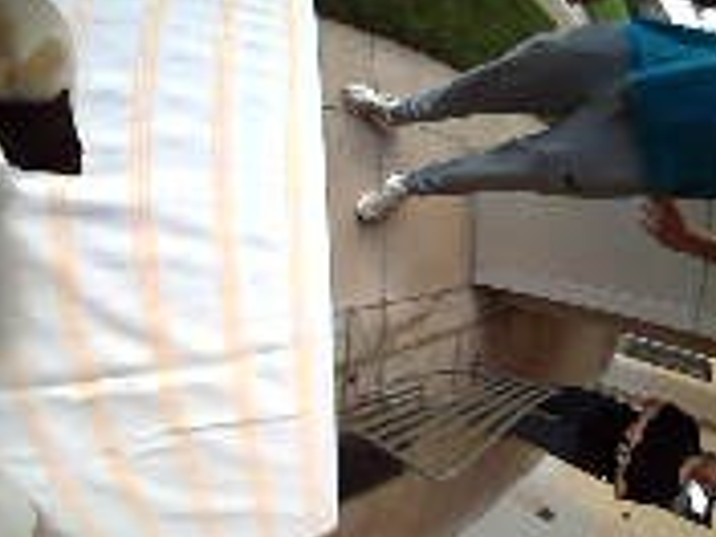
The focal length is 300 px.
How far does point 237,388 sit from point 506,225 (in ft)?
5.077

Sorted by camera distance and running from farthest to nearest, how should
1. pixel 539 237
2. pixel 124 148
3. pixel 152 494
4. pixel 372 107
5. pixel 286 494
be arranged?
1. pixel 539 237
2. pixel 372 107
3. pixel 286 494
4. pixel 152 494
5. pixel 124 148

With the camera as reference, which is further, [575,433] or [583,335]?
[583,335]

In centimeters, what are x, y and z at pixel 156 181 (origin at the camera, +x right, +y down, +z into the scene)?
(-14.7, -6.7, 19.2)

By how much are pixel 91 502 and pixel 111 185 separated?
0.932 ft

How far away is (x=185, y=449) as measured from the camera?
0.219m

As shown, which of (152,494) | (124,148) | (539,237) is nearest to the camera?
(124,148)

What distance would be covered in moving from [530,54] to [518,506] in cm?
371.6

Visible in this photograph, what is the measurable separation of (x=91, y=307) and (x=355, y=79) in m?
1.251

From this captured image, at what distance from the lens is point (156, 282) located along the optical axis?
0.200 meters

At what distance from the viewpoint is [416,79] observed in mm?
1314

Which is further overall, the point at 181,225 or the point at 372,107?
the point at 372,107

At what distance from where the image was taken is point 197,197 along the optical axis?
213 millimetres

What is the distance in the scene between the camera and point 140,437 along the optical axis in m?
0.195

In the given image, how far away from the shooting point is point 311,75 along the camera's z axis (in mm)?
256

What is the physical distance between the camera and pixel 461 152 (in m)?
1.538

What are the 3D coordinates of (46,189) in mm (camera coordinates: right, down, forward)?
(-215, -59, 143)

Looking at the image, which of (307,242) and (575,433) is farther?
(575,433)

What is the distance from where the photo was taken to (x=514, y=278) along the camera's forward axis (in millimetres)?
1486

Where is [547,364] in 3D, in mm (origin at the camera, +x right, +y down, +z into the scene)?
(1869, 906, 2683)

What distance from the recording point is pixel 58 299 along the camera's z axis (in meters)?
0.155

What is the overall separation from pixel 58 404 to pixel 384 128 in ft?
4.340

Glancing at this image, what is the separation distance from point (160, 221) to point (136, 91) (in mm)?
105
